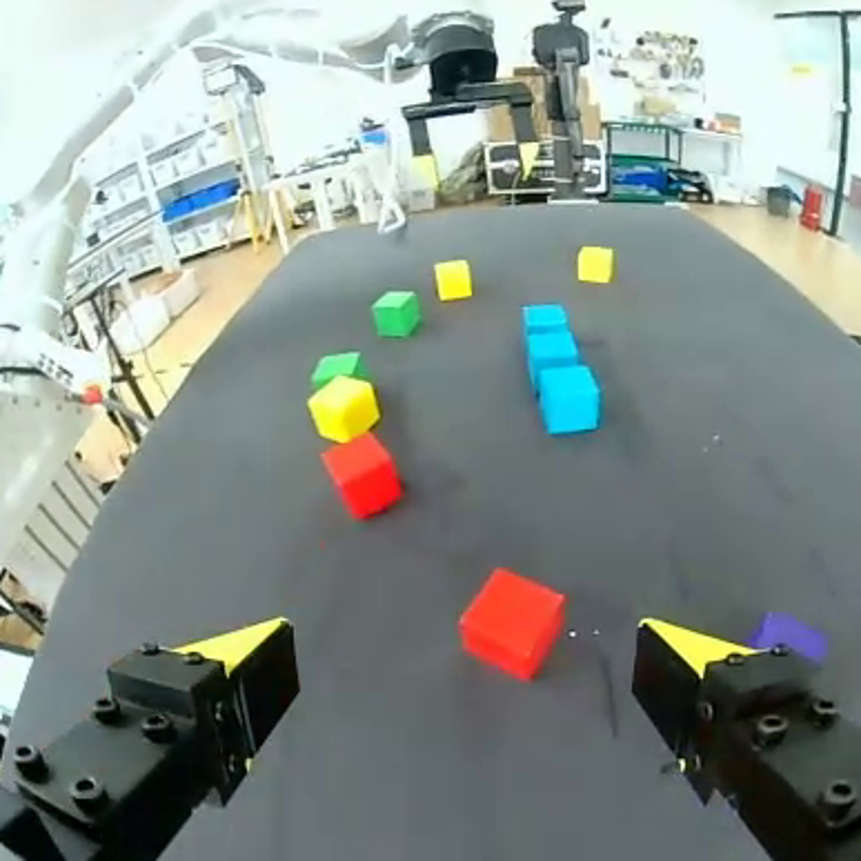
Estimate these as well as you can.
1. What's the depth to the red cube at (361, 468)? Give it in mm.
236 millimetres.
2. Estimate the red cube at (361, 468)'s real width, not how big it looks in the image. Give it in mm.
31 millimetres.
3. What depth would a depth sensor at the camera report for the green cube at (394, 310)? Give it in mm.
383 millimetres.
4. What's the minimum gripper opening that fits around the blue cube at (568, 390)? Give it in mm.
35 millimetres.
